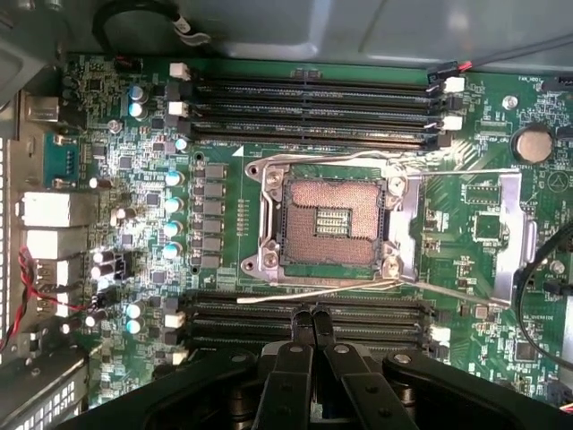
Give the range difference of the bare CPU socket near (x=327, y=225) relative to the surface at (x=276, y=14). Answer in centimeters.
4.6
Based on this photo, what's the distance between the bare CPU socket near (x=327, y=225) and the surface at (x=396, y=153) (centimeters)?
5.7
Looking at this photo, what's the depth of the surface at (x=97, y=175) (centimeters)?
20.7
What's the 3D distance the surface at (x=432, y=379) to the surface at (x=404, y=53) (centimeters)?
16.4
Between the surface at (x=276, y=14) and the surface at (x=558, y=143), what's the distance (centimeters)?
17.6
